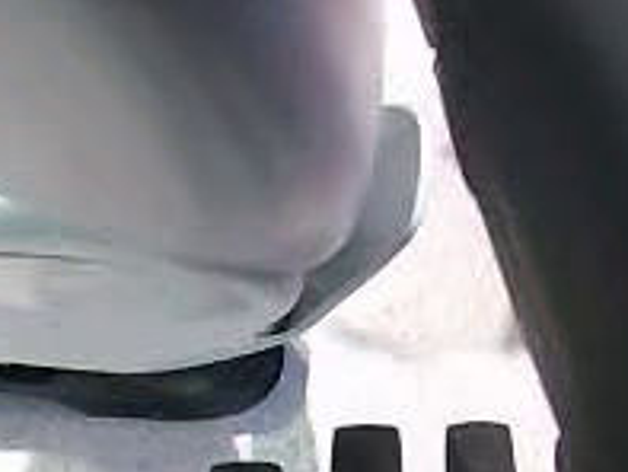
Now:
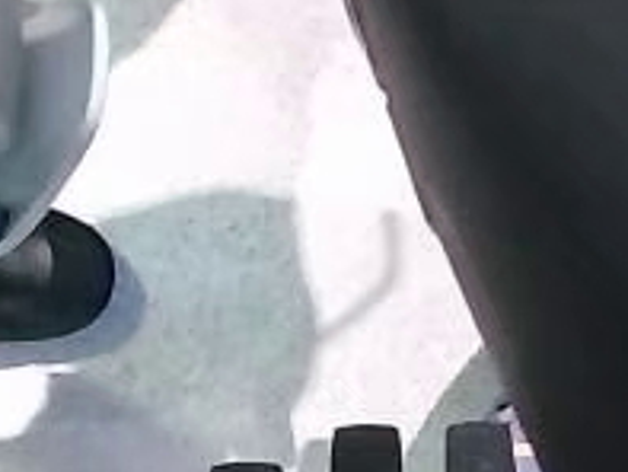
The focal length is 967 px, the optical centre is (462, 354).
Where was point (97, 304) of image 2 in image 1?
[267, 382]
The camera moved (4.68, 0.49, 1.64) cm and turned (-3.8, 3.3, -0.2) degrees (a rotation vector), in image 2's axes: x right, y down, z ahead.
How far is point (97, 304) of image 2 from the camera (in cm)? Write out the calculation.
Match in image 1: (267, 382)
Lens distortion: small
Without the rotation = (267, 382) rotated by (3.8, -3.3, 0.2) degrees = (208, 317)
Disparity in x = 208 - 97 = 111 px
Pixels from centre = 208 - 462 = -254 px
Depth = (focal length × move right - pixels from centre × move ahead) / disparity = (967 × 4.68 - (-254) × 1.64) / 111 = (4525.56 - (-416.56)) / 111 = 4942.12 / 111 = 44.5 cm
